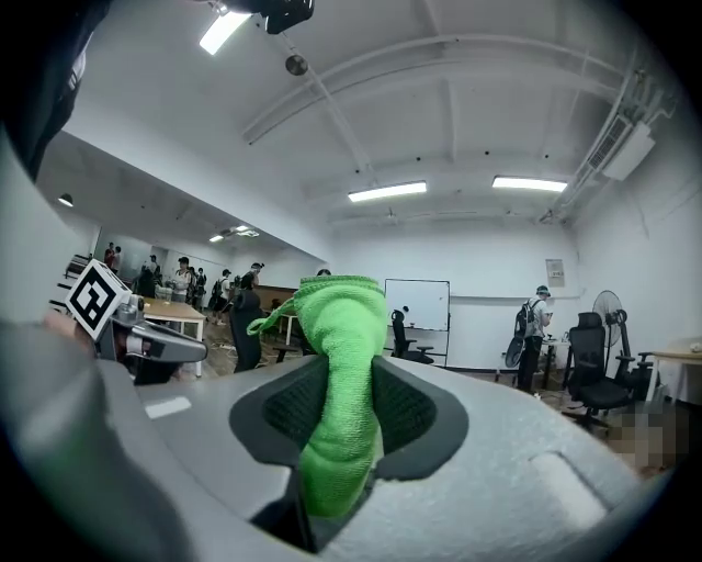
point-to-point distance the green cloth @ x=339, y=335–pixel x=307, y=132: 9.3 ft
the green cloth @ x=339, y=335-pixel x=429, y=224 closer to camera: The green cloth @ x=339, y=335
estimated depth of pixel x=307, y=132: 6.2 ft
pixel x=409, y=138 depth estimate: 6.1 ft
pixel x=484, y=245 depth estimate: 9.0 ft
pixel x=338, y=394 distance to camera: 0.3 ft
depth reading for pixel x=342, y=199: 10.8 ft
